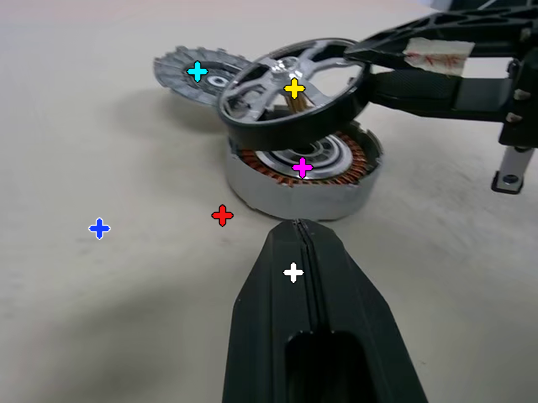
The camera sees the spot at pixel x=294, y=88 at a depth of 165 millimetres.
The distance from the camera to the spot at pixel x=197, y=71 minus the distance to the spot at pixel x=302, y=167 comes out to 66 millimetres.
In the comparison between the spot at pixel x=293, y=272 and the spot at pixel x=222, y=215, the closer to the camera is the spot at pixel x=293, y=272.
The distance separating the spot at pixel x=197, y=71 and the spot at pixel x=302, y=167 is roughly 127 millimetres.
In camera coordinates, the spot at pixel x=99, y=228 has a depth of 167 millimetres.
